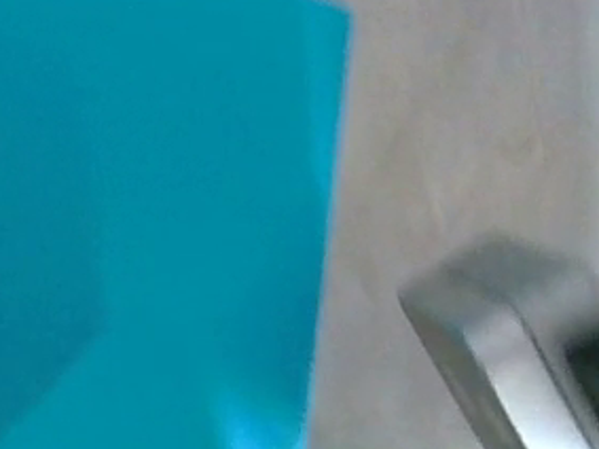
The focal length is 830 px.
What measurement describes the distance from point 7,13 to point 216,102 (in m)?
0.04

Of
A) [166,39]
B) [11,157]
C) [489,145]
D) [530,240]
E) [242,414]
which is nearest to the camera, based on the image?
[11,157]

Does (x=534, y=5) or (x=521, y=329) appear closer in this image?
(x=521, y=329)

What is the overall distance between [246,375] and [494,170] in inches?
4.35

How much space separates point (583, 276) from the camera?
0.425 ft

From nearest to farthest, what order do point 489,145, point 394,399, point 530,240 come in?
point 394,399
point 489,145
point 530,240

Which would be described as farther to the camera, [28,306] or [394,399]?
[394,399]

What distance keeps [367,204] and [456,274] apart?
0.04 metres

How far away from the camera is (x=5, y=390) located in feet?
0.36

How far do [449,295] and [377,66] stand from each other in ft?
0.19

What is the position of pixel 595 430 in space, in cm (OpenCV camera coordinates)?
(4.5, 3.1, 12.8)

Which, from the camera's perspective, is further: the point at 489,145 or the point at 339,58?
the point at 489,145

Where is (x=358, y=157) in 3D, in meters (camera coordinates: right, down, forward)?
(0.012, -0.014, 0.179)

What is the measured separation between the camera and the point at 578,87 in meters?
0.28

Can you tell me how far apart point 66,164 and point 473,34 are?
130mm

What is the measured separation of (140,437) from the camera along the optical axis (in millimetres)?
133

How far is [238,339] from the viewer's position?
0.497 ft

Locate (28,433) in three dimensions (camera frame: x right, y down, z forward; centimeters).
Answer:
(-3.9, 3.0, 11.4)

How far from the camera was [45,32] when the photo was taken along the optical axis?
0.11 m

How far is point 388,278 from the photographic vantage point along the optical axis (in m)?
0.20

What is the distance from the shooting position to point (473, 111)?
220 millimetres

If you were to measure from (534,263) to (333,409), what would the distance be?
6.1 cm

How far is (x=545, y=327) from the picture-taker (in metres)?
0.13
